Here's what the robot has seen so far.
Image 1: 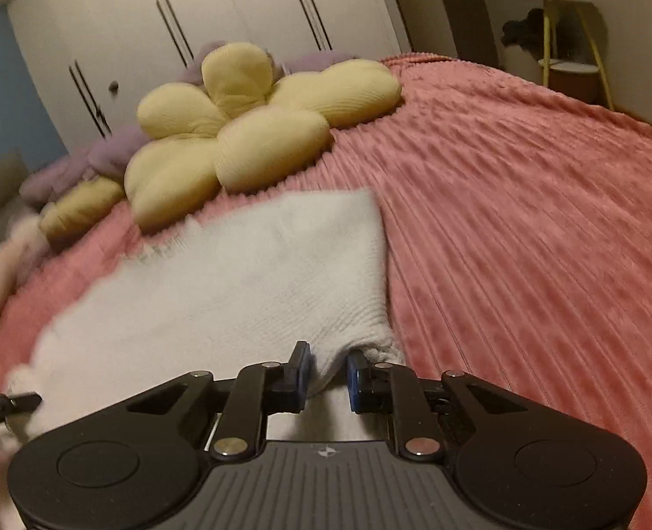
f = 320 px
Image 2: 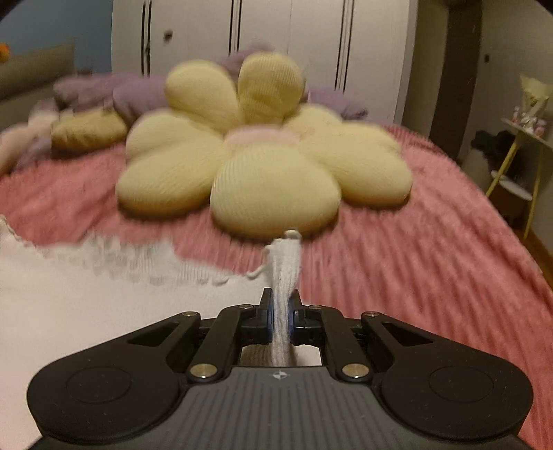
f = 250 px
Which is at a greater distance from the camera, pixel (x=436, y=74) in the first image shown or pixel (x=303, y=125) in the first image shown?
pixel (x=436, y=74) in the first image shown

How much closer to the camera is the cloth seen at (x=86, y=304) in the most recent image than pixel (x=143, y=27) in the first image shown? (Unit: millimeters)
1203

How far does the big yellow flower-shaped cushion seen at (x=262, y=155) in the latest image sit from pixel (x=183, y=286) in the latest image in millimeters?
182

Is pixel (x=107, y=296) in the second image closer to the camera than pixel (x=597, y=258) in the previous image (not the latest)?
no

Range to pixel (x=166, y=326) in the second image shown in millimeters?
78

